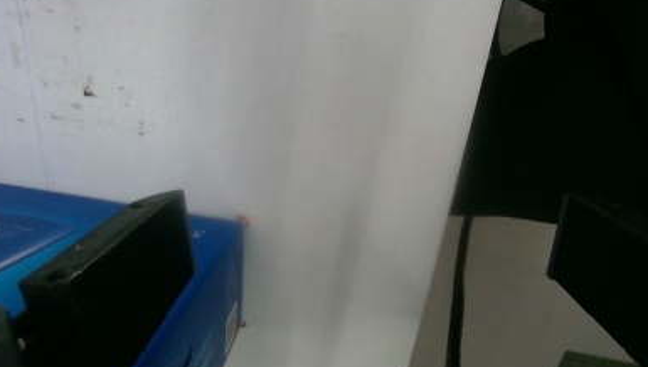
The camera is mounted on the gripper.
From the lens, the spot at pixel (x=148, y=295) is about 81 millimeters away.
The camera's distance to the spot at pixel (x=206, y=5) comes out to 224 millimeters.
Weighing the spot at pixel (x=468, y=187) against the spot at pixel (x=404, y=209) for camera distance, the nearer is the spot at pixel (x=404, y=209).
